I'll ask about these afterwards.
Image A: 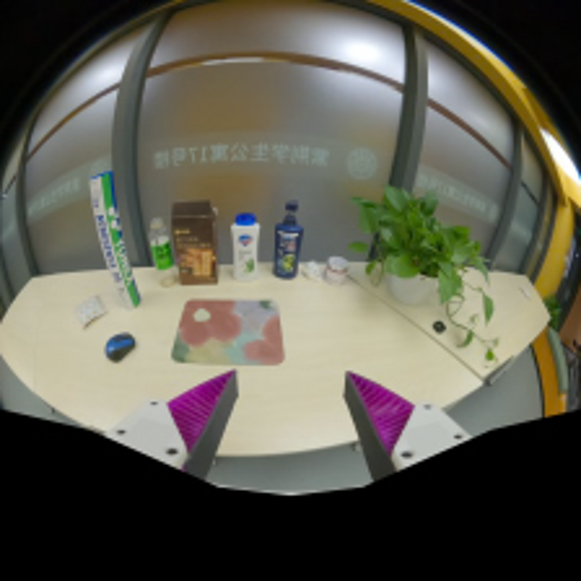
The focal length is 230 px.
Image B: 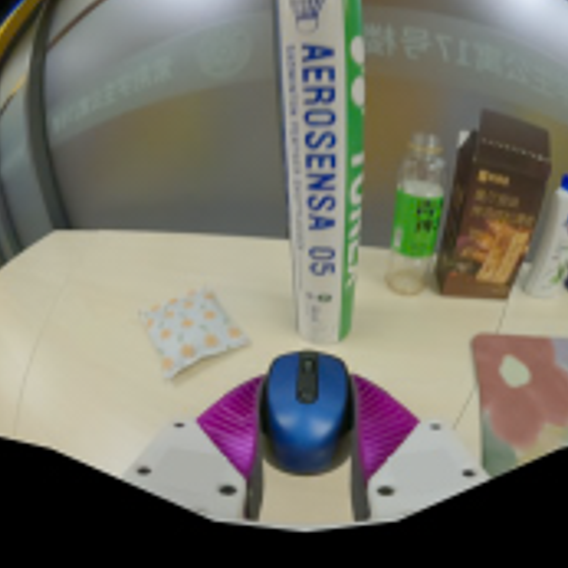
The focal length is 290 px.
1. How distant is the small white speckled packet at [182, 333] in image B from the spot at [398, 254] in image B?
Measured point to point, the spot at [398, 254] in image B and the small white speckled packet at [182, 333] in image B are 281 millimeters apart.
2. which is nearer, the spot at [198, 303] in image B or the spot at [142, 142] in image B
From the camera's viewpoint, the closer of the spot at [198, 303] in image B and the spot at [142, 142] in image B is the spot at [198, 303] in image B.
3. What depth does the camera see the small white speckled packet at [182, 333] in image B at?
The z-distance from the camera to the small white speckled packet at [182, 333] in image B is 314 millimeters.
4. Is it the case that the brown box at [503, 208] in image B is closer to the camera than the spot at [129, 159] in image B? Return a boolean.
True
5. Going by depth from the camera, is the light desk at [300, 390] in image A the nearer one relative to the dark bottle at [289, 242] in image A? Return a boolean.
True
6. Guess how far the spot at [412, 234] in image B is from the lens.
The spot at [412, 234] in image B appears at a camera distance of 315 millimeters.
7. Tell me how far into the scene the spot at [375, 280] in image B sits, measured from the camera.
The camera's distance to the spot at [375, 280] in image B comes out to 401 millimeters.
